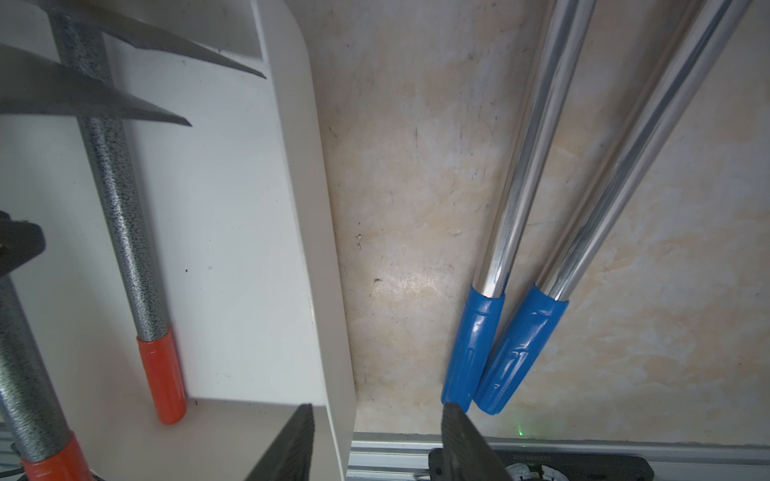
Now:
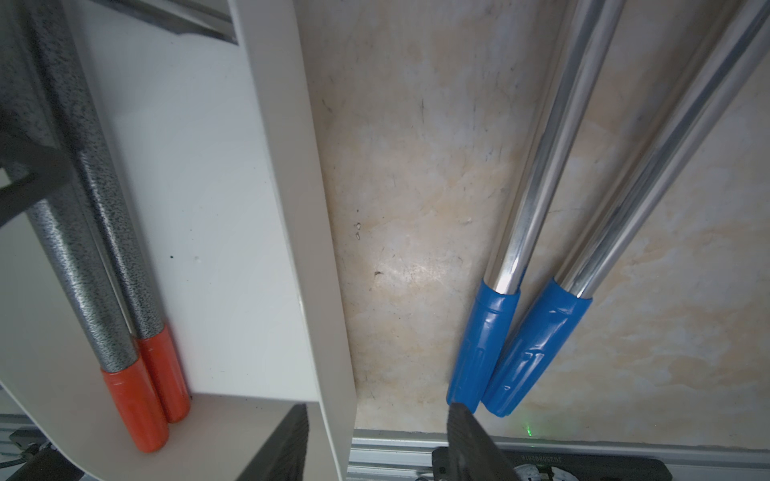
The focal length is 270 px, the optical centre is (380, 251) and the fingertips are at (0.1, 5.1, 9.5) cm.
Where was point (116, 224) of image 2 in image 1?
[134, 235]
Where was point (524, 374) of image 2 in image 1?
[511, 372]
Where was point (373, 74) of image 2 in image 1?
[373, 106]
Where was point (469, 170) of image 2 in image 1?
[457, 188]
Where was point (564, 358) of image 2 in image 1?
[548, 359]
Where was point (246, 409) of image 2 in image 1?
[249, 413]
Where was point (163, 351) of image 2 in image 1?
[166, 354]
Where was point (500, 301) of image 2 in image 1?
[487, 304]
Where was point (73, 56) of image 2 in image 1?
[111, 91]
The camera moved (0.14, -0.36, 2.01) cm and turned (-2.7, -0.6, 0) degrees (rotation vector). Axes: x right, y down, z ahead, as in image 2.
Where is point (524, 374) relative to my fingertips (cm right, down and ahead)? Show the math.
Match in image 1: (511, 372)
Lens distortion: small, but non-square pixels can throw off triangulation
Depth ≈ 18.8 cm
Right of the camera ≈ 10.0 cm
Down from the camera ≈ 8.0 cm
Offset = (right, down, depth) - fingertips = (10.0, 8.0, 18.8) - (0.1, 5.1, 9.5) = (9.9, 2.9, 9.3) cm
Between the fingers? no
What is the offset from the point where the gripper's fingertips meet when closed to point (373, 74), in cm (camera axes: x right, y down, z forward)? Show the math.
Match in image 1: (373, 106)
Lens distortion: small
Without the rotation = (373, 106) rotated by (2.7, 0.6, 0) degrees = (376, 89)
Shift in y = 89 - 74 = 15 px
Pixels from centre = 89 - 251 = -162 px
Depth = (focal length * move down - pixels from centre * move ahead) / shift = (270 * (-0.36) - (-162) * 2.01) / 15 = (-97.2 - (-325.62)) / 15 = 228.42 / 15 = 15.2 cm
Right of the camera ≈ -0.4 cm
Down from the camera ≈ -9.3 cm
Offset = (right, down, depth) - fingertips = (-0.4, -9.3, 15.2) - (0.1, 5.1, 9.5) = (-0.5, -14.4, 5.7) cm
Between the fingers? no
